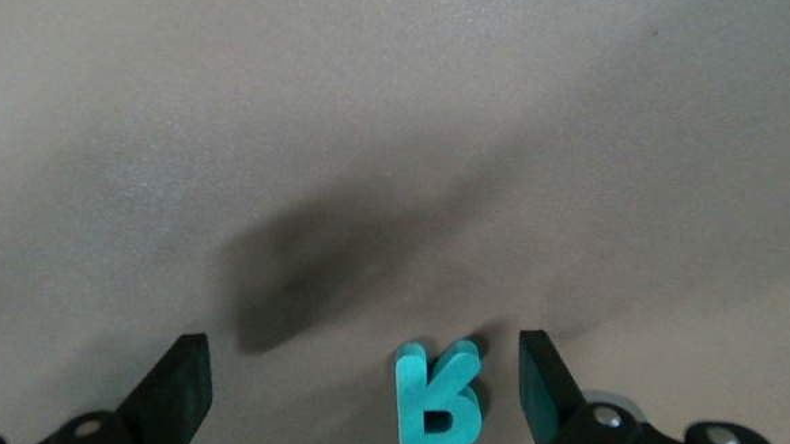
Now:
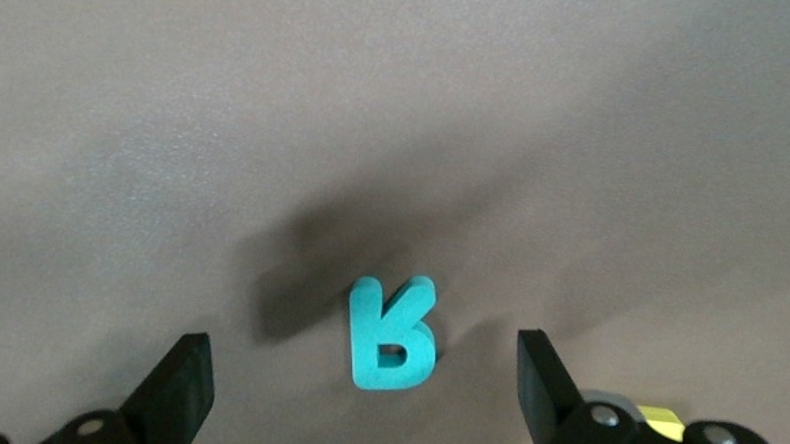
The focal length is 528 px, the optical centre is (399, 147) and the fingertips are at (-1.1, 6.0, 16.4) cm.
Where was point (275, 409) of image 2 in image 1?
out of view
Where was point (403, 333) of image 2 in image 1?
[448, 399]
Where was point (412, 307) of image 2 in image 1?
[458, 373]
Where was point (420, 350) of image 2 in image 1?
[466, 415]
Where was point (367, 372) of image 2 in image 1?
[414, 438]
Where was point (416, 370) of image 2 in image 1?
[463, 434]
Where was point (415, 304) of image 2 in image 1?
[460, 371]
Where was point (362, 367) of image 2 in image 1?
[408, 433]
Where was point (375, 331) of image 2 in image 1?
[420, 398]
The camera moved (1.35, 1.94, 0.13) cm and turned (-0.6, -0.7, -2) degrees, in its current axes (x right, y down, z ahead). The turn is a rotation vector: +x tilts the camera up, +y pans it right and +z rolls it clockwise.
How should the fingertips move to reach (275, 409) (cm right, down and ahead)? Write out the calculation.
Same point in image 1: out of view, so can't triangulate
Depth ≈ 17.3 cm
Right of the camera = (x - centre x) * depth / focal length = (275 - 399) * 17.3 / 528 = -4.1 cm
Down from the camera = (y - centre y) * depth / focal length = (409 - 147) * 17.3 / 528 = 8.6 cm
Offset = (right, down, depth) - fingertips = (-4.1, 8.6, 17.3) - (-1.1, 6.0, 16.4) = (-3.0, 2.6, 0.9) cm
Between the fingers? no
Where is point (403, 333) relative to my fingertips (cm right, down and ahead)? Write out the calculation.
Same point in image 1: (448, 399)
Lens distortion: small
Corrected for the turn = (448, 399) rotated by (0.6, 0.7, 2) degrees = (446, 394)
Parallax in y = 394 - 333 = 61 px
Pixels from centre = 394 - 147 = 247 px
Depth = (focal length * move down - pixels from centre * move ahead) / parallax = (528 * 1.94 - 247 * 0.13) / 61 = (1024.32 - 32.11) / 61 = 992.21 / 61 = 16.3 cm
Right of the camera = (x - centre x) * depth / focal length = (403 - 399) * 16.3 / 528 = 0.1 cm
Down from the camera = (y - centre y) * depth / focal length = (333 - 147) * 16.3 / 528 = 5.7 cm
Offset = (right, down, depth) - fingertips = (0.1, 5.7, 16.3) - (-1.1, 6.0, 16.4) = (1.2, -0.3, -0.1) cm
Between the fingers? yes
